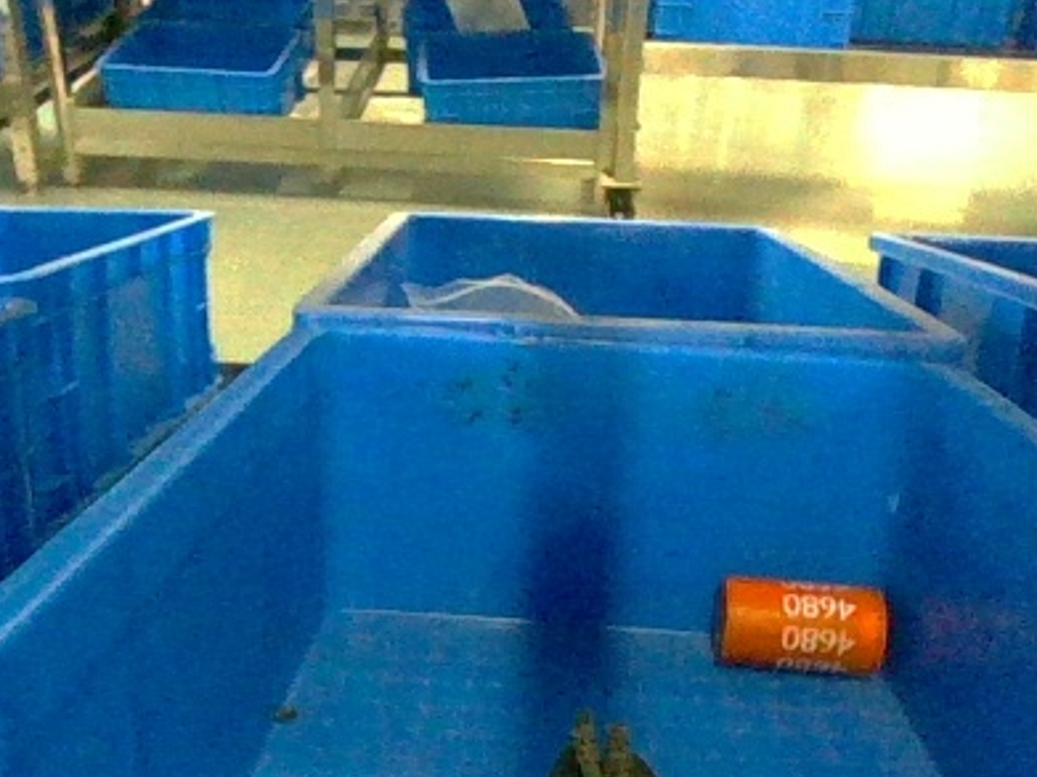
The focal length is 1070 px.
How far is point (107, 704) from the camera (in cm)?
28.4
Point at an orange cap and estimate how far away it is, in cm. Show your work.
Location: (810, 627)
Edges: (717, 619), (886, 634)
Size in the image = sqrt((886 - 717)^2 + (634 - 619)^2) = 170 px
Actual size: about 8.1 cm
Depth = focal length * actual size / size in the image = 1070 * 8.1 / 170 = 51.0 cm
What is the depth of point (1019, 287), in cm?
67.4
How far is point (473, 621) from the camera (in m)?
0.567
